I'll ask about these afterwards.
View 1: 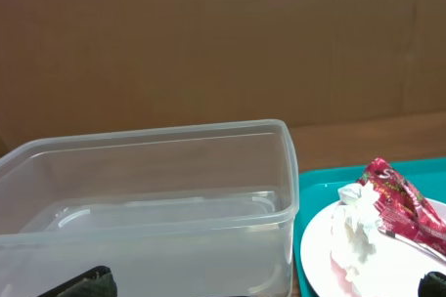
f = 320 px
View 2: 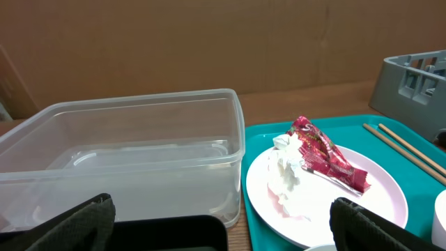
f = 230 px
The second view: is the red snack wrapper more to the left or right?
Right
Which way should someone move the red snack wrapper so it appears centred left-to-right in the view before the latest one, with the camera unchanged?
Left
